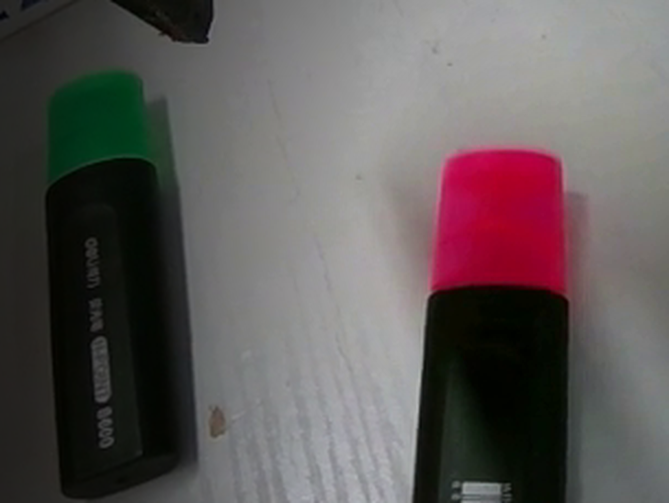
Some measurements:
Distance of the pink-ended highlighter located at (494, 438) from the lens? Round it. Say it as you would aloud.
fifteen centimetres
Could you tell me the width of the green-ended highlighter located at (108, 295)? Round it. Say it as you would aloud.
three centimetres
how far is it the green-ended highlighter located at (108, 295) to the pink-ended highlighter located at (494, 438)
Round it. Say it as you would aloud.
nine centimetres
